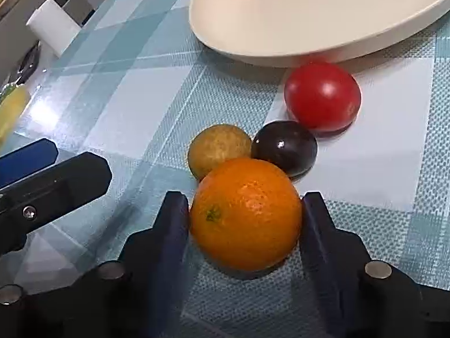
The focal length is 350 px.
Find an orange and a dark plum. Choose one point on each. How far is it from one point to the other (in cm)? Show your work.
Orange: pixel (247, 215), depth ≈ 10.9 cm
Dark plum: pixel (284, 148), depth ≈ 13.9 cm
Gap in the image plane ≈ 2.4 cm
Depth gap = 13.9 - 10.9 = 3.0 cm
Distance = √(gap in the image plane² + depth gap²) = √(2.4² + 3.0²) = 3.8 cm
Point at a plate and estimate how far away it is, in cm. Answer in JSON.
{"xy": [255, 41], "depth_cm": 21.4}
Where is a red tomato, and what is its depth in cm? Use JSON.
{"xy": [322, 96], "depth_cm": 14.0}
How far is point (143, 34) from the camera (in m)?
0.325
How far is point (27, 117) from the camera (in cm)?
37.1
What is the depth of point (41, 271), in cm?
19.8
